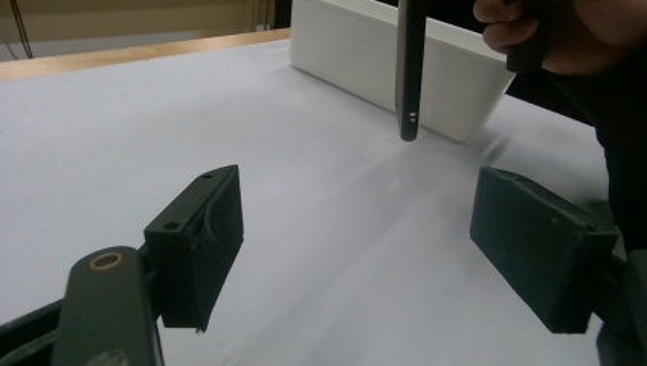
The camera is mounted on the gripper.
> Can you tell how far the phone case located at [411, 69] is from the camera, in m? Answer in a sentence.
The z-distance from the camera to the phone case located at [411, 69] is 0.210 m.
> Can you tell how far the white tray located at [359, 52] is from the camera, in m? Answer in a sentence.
The z-distance from the camera to the white tray located at [359, 52] is 0.380 m.
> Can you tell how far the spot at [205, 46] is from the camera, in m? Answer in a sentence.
The z-distance from the camera to the spot at [205, 46] is 0.512 m.
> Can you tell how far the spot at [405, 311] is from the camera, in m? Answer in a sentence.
The z-distance from the camera to the spot at [405, 311] is 0.190 m.
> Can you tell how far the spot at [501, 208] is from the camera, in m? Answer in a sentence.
The z-distance from the camera to the spot at [501, 208] is 0.094 m.
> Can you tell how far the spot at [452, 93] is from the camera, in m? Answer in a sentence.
The z-distance from the camera to the spot at [452, 93] is 0.339 m.
